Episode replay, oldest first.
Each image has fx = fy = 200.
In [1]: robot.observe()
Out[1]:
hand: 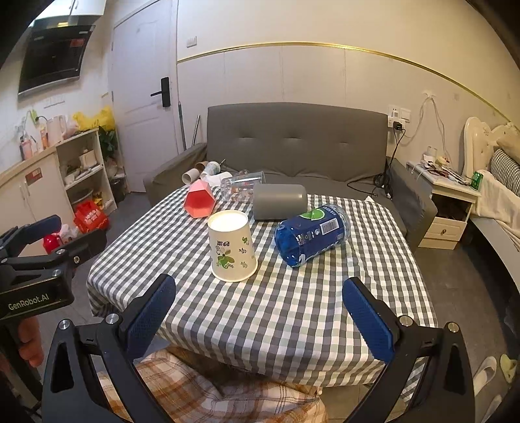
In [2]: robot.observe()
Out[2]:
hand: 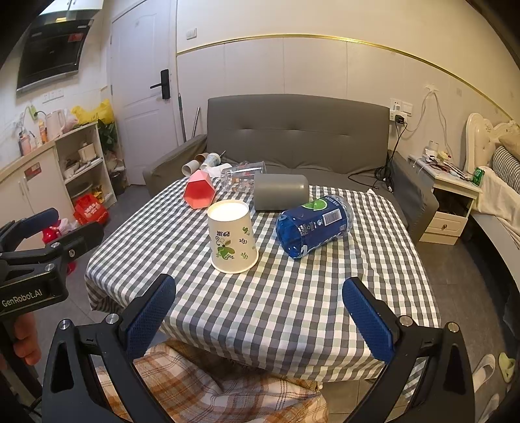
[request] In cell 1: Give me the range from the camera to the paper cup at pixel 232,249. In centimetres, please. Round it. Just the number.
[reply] 25
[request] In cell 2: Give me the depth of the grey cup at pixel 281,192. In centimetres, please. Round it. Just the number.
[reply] 36
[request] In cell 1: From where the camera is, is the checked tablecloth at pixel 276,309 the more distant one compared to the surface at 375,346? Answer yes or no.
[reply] yes
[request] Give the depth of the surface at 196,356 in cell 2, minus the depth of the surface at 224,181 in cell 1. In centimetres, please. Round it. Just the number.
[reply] -15
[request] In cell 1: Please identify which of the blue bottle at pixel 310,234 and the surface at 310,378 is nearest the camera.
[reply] surface at 310,378
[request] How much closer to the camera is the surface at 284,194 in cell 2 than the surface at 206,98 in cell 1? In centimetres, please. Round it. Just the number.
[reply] 84
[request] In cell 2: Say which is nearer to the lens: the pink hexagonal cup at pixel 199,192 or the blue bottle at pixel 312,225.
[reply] blue bottle
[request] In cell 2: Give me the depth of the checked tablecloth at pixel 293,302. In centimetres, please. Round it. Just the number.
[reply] 22
